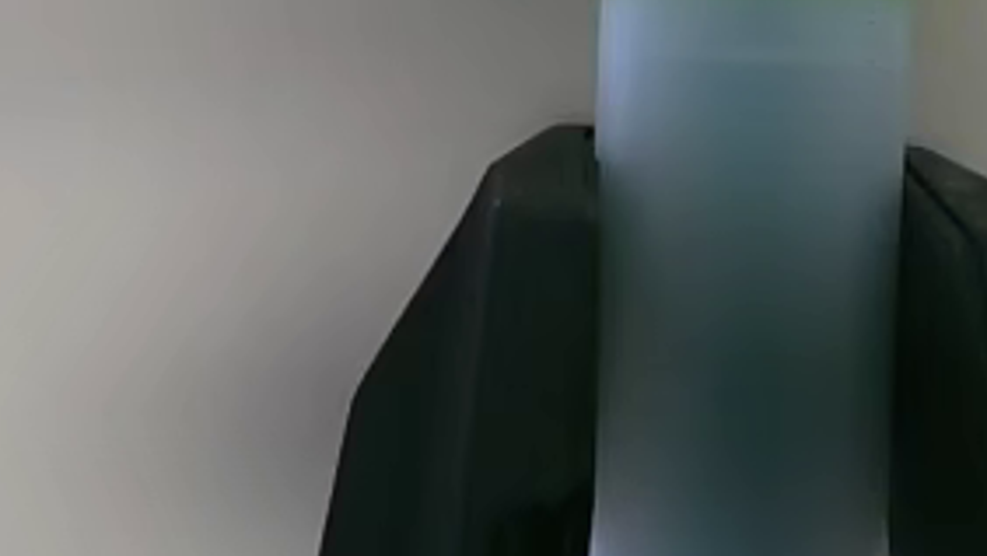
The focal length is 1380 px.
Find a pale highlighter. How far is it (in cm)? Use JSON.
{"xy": [750, 173], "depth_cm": 10.6}
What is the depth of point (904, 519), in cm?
10.4
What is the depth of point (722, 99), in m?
0.106
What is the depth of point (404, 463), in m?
0.083
